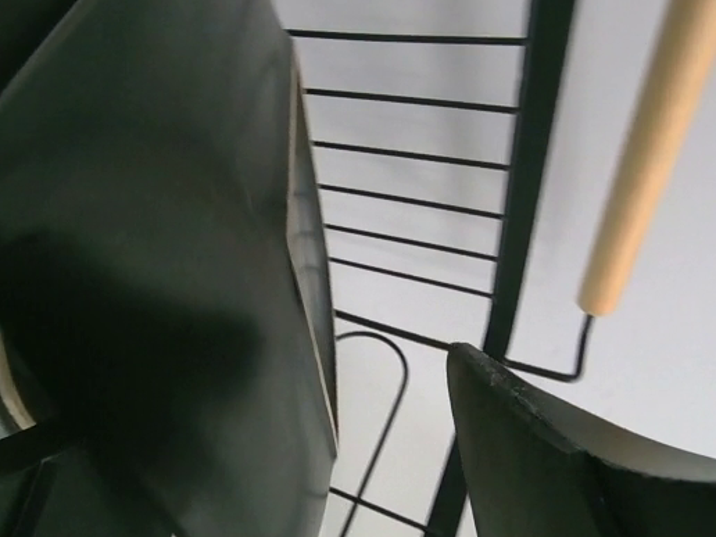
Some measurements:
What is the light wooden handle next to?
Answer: It is next to the black wire rack.
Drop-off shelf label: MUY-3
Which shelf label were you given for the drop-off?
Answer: MUY-3
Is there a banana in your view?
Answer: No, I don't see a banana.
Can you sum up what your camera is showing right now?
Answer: I see a black wire rack with a light wooden handle against a pale background, with a large dark grey object filling the left side.
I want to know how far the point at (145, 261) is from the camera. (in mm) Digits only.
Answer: 109
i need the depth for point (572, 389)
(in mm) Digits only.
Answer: 370
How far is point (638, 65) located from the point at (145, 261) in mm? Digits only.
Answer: 248
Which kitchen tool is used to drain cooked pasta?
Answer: A colander
